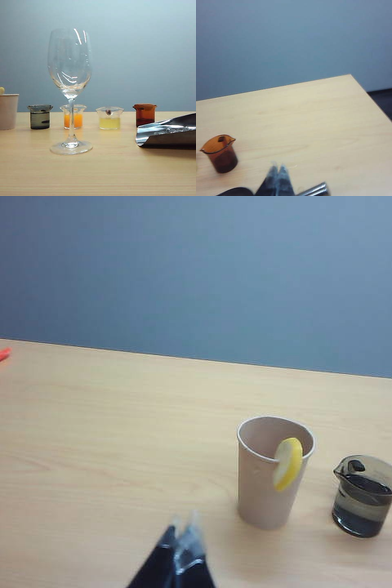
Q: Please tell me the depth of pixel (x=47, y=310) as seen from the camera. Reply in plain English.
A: Looking through the camera, pixel (x=47, y=310) is about 762mm away.
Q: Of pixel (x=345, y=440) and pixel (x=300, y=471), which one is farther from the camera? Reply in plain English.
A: Comparing how far pixel (x=300, y=471) and pixel (x=345, y=440) are from the camera, the farther is pixel (x=345, y=440).
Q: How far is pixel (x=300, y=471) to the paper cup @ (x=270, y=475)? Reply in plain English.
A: The actual distance between pixel (x=300, y=471) and the paper cup @ (x=270, y=475) is close to 28mm.
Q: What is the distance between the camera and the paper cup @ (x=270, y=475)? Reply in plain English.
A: From where the picture was taken, the paper cup @ (x=270, y=475) is about 318mm away.
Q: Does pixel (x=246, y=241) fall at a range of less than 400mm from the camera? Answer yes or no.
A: No
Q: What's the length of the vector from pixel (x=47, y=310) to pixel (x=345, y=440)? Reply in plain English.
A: The actual distance between pixel (x=47, y=310) and pixel (x=345, y=440) is close to 609mm.
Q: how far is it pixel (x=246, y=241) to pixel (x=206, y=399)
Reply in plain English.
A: In the real scene, pixel (x=246, y=241) and pixel (x=206, y=399) are separated by 291mm, point to point.
